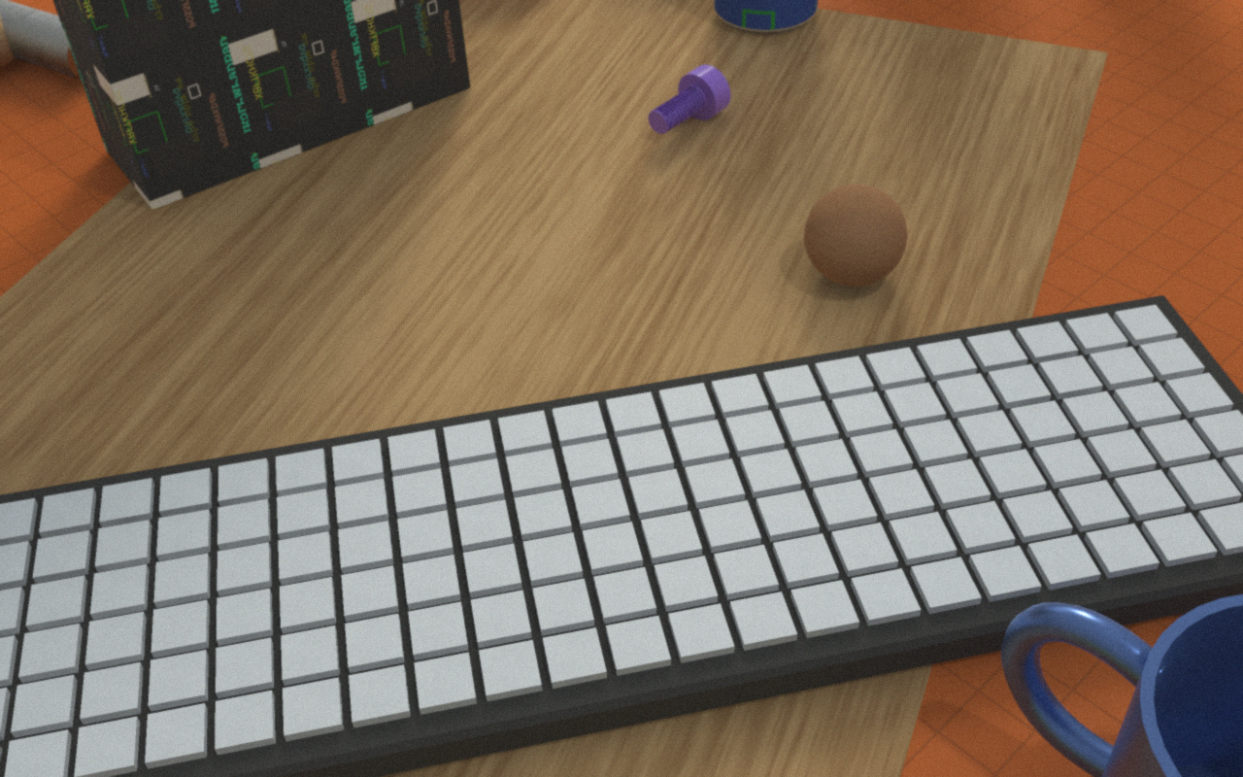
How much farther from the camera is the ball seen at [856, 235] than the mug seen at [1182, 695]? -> roughly 6.4 inches
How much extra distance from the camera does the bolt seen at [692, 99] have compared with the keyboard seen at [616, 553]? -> roughly 7.7 inches
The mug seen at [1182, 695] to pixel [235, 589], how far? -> roughly 10.7 inches
